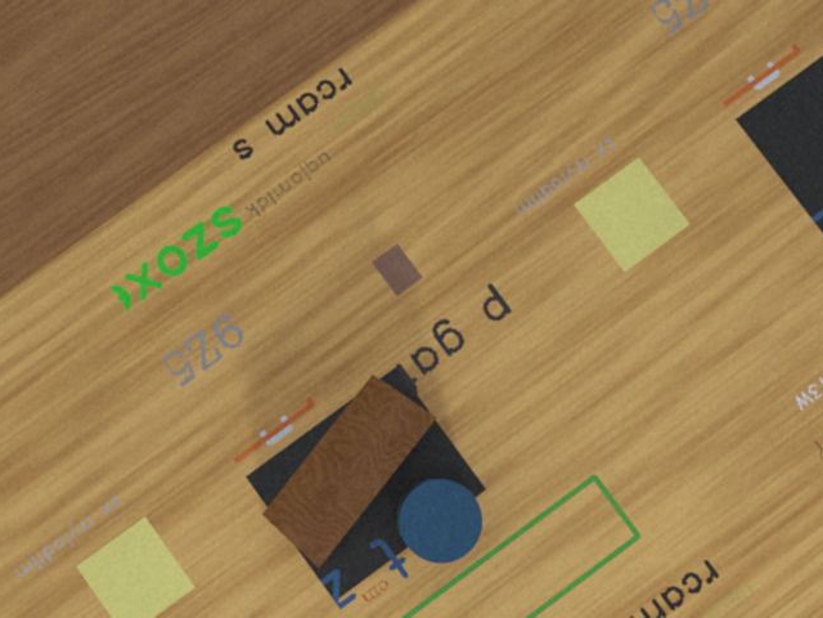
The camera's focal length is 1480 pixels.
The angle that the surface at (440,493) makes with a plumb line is 90°.
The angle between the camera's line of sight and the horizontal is 83°.
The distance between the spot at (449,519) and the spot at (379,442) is 4.9 cm.
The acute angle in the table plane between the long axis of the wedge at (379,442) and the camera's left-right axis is 52°.
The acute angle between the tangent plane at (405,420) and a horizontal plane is 51°.
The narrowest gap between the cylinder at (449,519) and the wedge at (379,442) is 1.1 cm.
